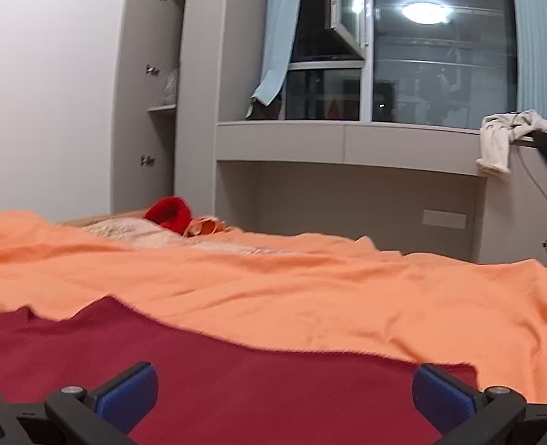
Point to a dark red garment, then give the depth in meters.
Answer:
(194, 380), 0.289 meters

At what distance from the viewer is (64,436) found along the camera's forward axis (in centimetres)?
7.0

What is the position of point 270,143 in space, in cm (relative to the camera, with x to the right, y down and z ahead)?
(-1.8, -40.7, 203.6)

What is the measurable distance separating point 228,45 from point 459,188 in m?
1.563

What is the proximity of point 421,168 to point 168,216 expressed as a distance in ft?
3.687

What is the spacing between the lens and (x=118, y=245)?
0.747 metres

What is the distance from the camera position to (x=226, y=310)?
18.40 inches

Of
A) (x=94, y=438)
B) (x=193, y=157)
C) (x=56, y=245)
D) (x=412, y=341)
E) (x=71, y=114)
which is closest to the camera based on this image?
(x=94, y=438)

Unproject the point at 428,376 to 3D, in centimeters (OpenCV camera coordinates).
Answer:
(4.9, 4.7, 11.1)

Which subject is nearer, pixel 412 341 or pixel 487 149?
pixel 412 341

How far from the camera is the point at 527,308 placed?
1.433 feet

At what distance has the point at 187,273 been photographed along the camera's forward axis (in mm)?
616

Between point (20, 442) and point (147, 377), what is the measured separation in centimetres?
6.1

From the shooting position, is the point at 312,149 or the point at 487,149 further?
the point at 312,149

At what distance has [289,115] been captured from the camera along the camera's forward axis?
9.096ft

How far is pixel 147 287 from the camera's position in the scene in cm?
56.7

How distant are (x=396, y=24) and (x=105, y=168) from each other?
6.925ft

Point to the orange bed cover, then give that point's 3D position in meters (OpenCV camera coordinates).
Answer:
(442, 305), at (0.225, 0.107, 0.490)

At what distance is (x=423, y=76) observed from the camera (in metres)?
2.444
